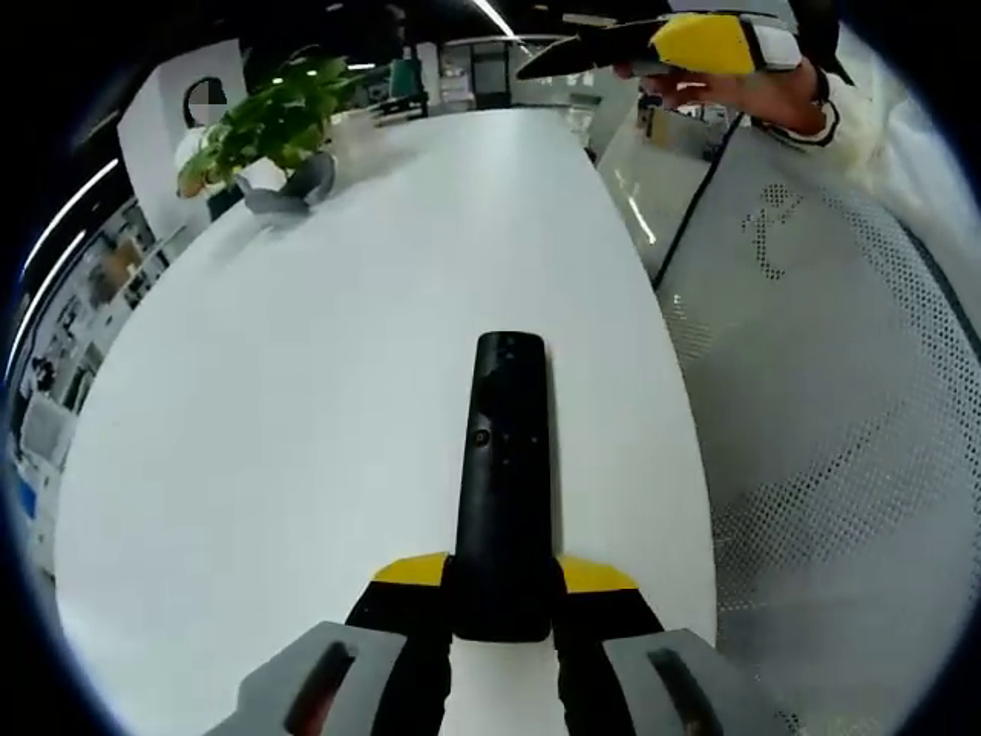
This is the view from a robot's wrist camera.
In the real world, how wide is the black remote control? No need to be exact.
3 cm
How far is the black remote control from where the picture was taken? No need to be exact.
10 cm
